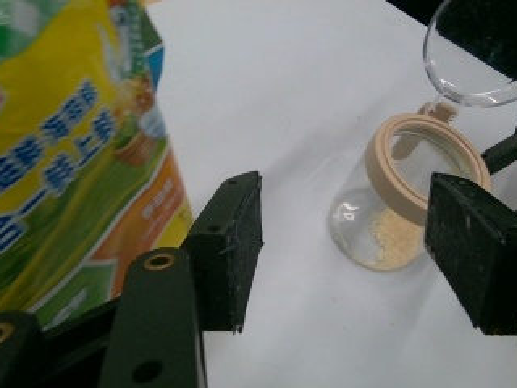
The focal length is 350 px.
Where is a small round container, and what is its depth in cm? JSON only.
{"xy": [417, 147], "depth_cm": 24.5}
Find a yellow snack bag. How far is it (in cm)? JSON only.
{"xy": [78, 202], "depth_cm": 9.5}
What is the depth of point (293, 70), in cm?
36.7
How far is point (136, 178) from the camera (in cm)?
11.6
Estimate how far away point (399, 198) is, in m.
0.200
